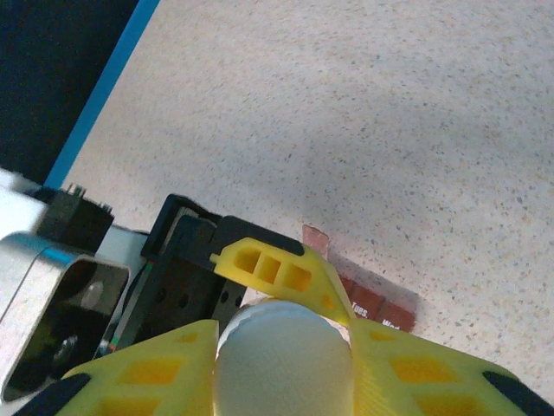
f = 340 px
> Depth comparison between the spot at 164,32 and the spot at 110,308: which is farther? Reply in plain English.
the spot at 164,32
> From where this photo was taken, how far away is the spot at 492,102? Reply in plain English.
The depth is 301 millimeters.
> Would the spot at 523,53 be more than 200 millimeters from the camera in this shot?
Yes.
> Of the spot at 310,121 and the spot at 157,325, which lies nearer to the camera? Reply in plain English.
It looks like the spot at 157,325 is nearer.
> What's the z-distance of the spot at 363,272 from the camera? Reply in plain English.
321 millimeters or so.
> How distant is the spot at 363,272 from the spot at 492,102? Reply in plain English.
About 192 millimeters.
> How long would a straight line from the spot at 523,53 to the spot at 110,308 be? Reply in plain English.
I get 375 millimeters.
> Distance, the spot at 310,121 to the spot at 157,325? Reply in plain English.
Estimated: 294 millimeters.
